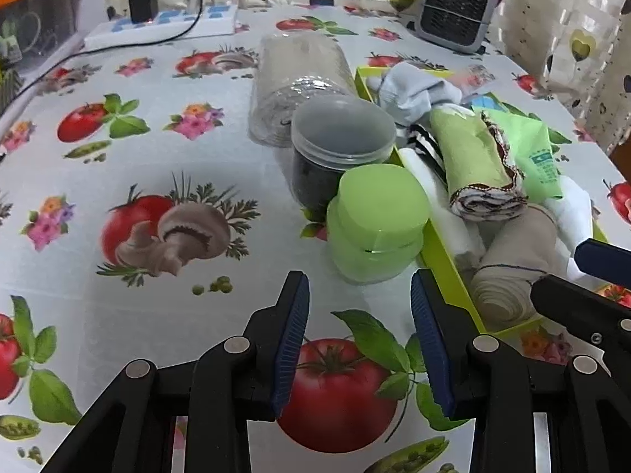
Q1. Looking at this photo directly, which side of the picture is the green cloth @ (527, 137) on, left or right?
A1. right

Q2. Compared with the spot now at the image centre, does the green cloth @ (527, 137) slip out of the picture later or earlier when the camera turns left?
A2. earlier

